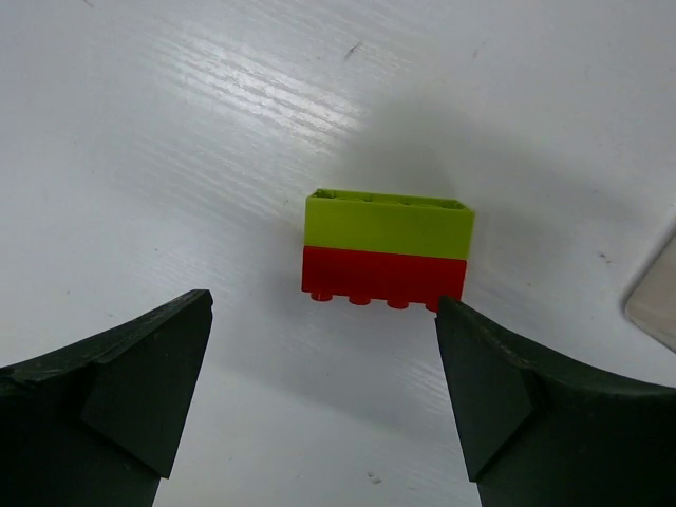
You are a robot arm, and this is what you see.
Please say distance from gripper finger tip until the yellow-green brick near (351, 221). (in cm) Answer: 3.3 centimeters.
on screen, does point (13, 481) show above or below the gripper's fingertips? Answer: Below.
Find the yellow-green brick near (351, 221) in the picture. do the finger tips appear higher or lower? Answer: Lower.
